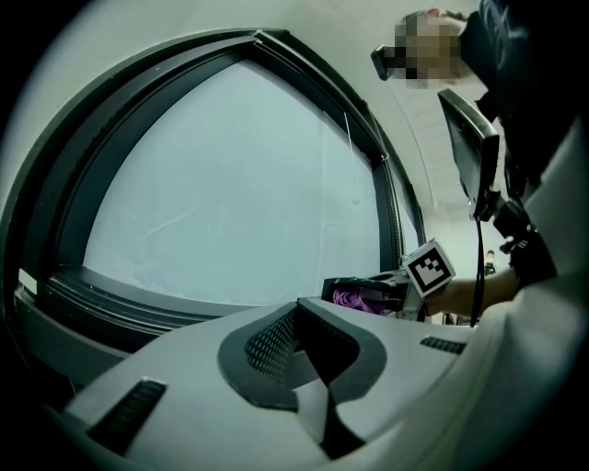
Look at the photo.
please estimate depth for the spot at 399,178
Measure in centimetres. -> 159.3 cm.
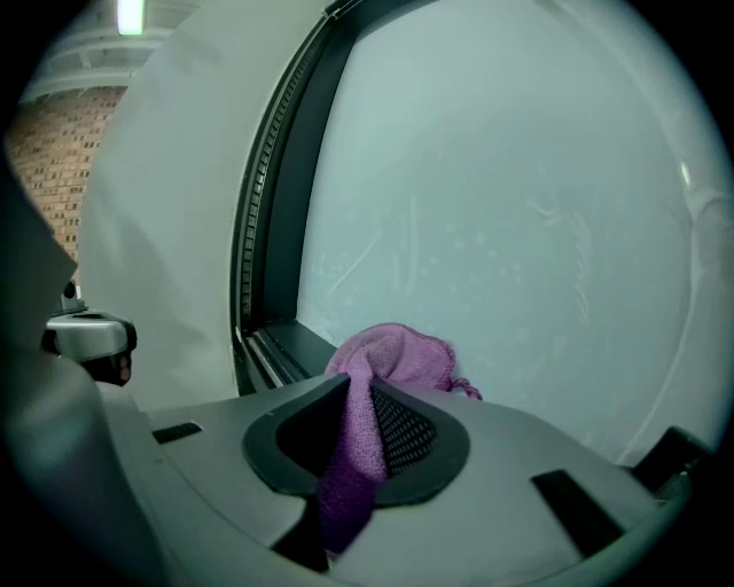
please estimate depth for the spot at 217,196
Measure in centimetres. -> 21.5 cm.
